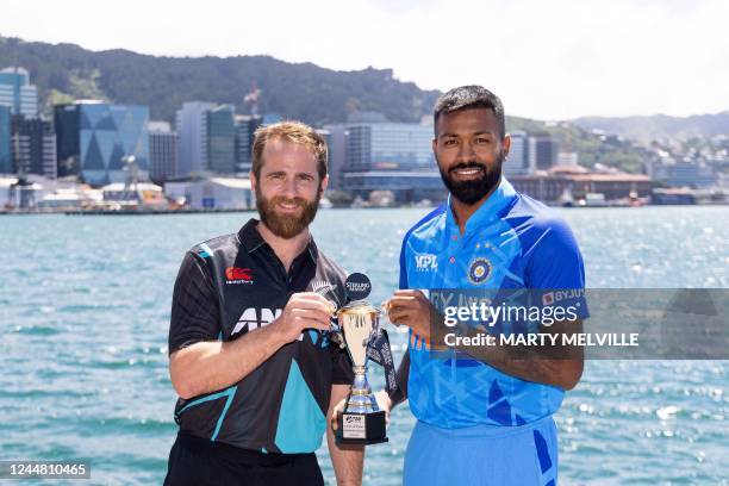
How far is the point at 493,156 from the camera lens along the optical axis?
12.3 feet

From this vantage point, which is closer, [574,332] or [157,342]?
[574,332]

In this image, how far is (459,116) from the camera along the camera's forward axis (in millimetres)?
3729

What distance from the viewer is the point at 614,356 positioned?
4.28 meters

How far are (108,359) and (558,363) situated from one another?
17161mm

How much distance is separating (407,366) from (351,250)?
5782 centimetres

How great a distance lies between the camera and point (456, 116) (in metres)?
3.73

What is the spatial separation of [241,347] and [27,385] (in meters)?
14.3

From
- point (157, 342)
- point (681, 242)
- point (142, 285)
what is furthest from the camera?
point (681, 242)

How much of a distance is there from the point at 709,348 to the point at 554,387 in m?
17.3

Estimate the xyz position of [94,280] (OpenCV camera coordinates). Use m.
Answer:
(-12.13, 1.69, 42.69)

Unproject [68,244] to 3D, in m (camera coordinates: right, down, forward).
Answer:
(-23.67, 0.14, 75.94)

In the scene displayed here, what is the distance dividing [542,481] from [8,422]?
468 inches

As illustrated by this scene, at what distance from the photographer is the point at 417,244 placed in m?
3.88

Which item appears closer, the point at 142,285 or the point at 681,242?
the point at 142,285

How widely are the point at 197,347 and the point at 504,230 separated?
1262 mm

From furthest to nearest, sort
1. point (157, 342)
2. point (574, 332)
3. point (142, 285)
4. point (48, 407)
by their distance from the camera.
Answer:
point (142, 285) > point (157, 342) > point (48, 407) > point (574, 332)

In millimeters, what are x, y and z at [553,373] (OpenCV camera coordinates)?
(706, 488, 3549)

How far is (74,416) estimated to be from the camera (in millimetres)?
14227

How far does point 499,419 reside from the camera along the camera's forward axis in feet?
11.9

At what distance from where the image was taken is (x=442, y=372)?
12.2 ft

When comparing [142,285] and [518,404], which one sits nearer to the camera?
[518,404]

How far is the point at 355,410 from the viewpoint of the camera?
12.0 ft
